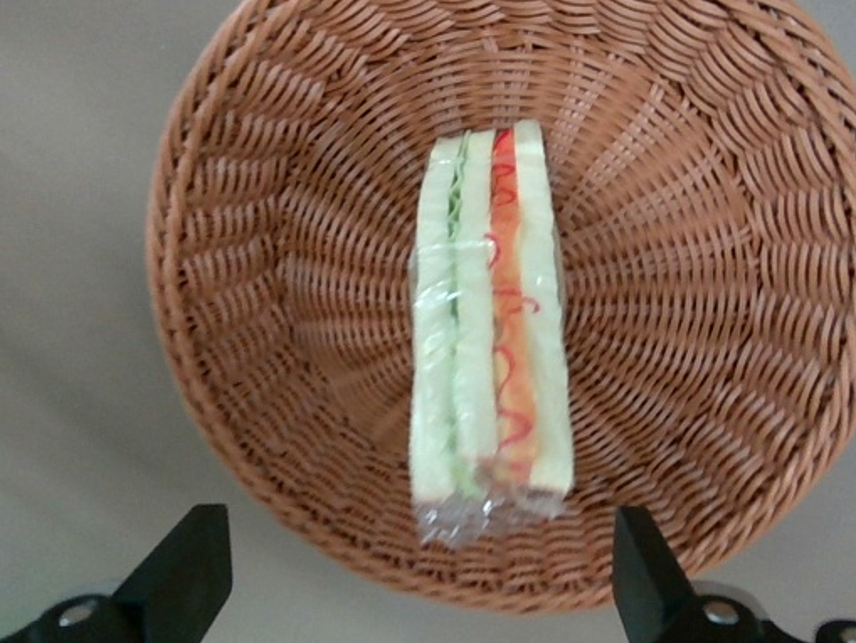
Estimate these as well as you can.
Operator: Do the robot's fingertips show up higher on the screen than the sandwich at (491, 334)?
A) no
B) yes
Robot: A) no
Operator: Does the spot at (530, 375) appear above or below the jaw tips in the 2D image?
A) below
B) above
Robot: B) above
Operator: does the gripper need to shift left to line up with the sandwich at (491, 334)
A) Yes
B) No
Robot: B) No
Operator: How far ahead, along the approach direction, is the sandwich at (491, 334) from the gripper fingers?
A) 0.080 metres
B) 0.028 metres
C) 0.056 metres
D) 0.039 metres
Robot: C) 0.056 metres
